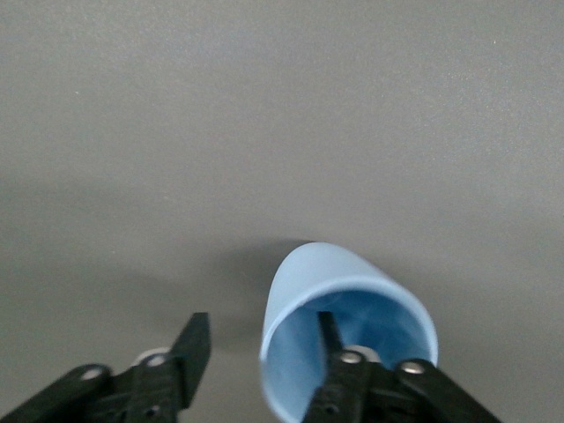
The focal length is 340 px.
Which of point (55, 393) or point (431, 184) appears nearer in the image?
point (55, 393)

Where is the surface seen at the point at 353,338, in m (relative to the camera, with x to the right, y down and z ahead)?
(0.042, 0.075, 0.207)

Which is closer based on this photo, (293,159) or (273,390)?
(273,390)

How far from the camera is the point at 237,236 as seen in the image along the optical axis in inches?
9.51

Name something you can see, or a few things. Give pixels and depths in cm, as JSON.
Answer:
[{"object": "small pale-blue plastic cup", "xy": [339, 304], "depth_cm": 22.7}]

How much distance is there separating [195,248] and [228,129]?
0.086m

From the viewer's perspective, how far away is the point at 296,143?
23.2 cm

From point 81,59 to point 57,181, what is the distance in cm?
8.1

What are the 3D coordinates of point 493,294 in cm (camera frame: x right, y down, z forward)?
(16.1, 6.1, 26.2)

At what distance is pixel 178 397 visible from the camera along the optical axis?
0.099 meters

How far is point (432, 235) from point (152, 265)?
8.00 inches

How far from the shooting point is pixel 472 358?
0.890ft

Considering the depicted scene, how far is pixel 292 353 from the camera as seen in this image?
18.7 cm

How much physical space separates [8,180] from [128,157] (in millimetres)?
81

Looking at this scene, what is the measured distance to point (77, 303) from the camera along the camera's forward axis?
24.4cm

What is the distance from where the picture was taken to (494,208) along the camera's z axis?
0.816 feet

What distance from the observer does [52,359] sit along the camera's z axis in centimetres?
25.1

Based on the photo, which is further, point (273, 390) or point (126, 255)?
point (126, 255)
